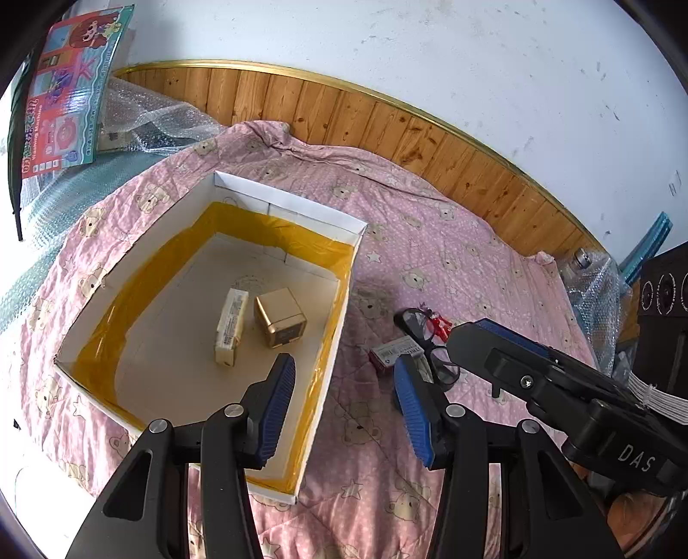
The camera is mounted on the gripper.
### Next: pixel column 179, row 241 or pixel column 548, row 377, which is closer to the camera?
pixel column 548, row 377

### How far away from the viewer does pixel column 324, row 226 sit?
340 millimetres

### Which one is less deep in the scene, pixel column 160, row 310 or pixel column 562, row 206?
pixel column 160, row 310

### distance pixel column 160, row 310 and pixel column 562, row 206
1006 millimetres

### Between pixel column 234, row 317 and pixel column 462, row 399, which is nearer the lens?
pixel column 234, row 317

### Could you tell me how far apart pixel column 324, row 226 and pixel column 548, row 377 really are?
310 millimetres

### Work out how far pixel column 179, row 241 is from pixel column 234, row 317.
131 millimetres

